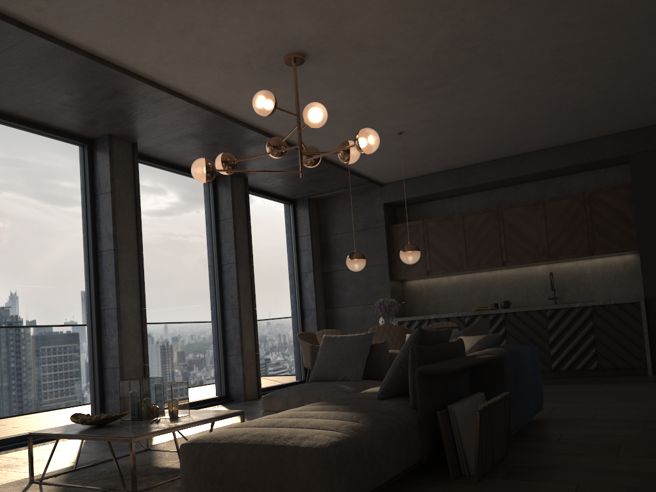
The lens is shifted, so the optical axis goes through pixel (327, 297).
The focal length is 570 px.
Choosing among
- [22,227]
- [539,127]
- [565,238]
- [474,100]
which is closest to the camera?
[22,227]

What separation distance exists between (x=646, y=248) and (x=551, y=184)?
5.35ft

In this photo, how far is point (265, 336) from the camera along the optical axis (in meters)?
8.30

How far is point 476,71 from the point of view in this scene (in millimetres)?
5127

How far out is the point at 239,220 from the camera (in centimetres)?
760

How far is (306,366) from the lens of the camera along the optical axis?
692 cm

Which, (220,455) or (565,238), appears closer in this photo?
(220,455)

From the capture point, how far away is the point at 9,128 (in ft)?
17.2

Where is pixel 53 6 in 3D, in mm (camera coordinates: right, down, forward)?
(-1804, -1914, 3719)

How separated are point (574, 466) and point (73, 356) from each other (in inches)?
182

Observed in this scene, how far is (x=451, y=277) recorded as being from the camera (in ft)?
28.7

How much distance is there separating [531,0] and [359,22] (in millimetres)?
1238

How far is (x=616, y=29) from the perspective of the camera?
4.55 m

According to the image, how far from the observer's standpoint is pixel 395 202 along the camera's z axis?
346 inches

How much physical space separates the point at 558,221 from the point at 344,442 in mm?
6309

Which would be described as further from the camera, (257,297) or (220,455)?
(257,297)

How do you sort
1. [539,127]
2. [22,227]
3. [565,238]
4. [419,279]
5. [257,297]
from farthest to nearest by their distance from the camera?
[419,279] → [257,297] → [565,238] → [539,127] → [22,227]

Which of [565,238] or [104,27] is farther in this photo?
[565,238]

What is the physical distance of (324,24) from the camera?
416 cm

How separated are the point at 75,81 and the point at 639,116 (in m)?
6.07

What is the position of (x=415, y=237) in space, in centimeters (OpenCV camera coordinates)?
(134, -93, 868)

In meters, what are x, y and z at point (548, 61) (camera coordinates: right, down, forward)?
(1.96, -2.10, 5.04)

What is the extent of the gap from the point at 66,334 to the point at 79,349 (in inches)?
8.0
